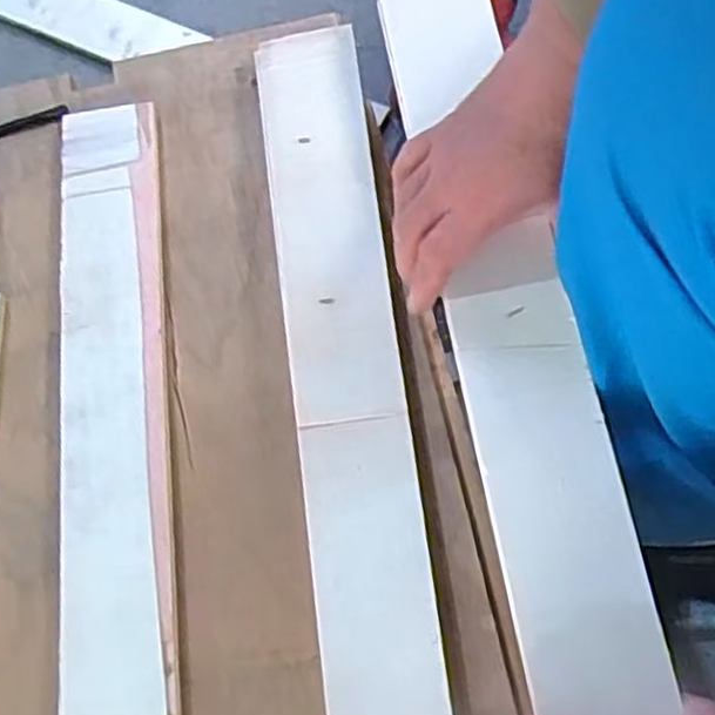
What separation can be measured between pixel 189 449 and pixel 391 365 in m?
0.145

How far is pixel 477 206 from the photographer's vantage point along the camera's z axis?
1.497ft

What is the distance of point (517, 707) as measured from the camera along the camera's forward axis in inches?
18.67

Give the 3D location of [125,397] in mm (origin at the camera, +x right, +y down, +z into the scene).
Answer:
(-156, 27, 545)

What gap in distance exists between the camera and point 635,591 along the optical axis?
42.0 cm

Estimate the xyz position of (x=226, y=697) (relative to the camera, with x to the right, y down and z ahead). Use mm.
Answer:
(-78, 203, 476)

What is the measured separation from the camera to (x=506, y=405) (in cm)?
46.8

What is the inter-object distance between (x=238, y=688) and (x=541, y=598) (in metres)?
0.190

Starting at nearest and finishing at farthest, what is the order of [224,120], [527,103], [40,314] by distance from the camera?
[527,103]
[40,314]
[224,120]

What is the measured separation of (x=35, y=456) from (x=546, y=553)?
13.30 inches

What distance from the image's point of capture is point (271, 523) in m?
0.525

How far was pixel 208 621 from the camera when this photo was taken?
493 mm

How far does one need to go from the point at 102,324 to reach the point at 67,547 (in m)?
0.155

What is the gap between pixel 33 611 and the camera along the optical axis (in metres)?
0.518

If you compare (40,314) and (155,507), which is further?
(40,314)

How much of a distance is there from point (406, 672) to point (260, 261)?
0.986ft

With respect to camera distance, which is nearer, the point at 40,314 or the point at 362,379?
the point at 362,379

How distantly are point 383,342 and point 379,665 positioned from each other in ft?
0.646

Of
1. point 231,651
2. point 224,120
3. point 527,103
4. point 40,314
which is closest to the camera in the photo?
point 527,103

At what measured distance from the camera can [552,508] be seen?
1.462 ft

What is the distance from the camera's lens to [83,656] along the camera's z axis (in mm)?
471

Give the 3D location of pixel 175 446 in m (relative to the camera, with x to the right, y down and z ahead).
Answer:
(-0.121, 0.059, 0.540)

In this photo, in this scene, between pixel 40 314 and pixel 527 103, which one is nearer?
pixel 527 103
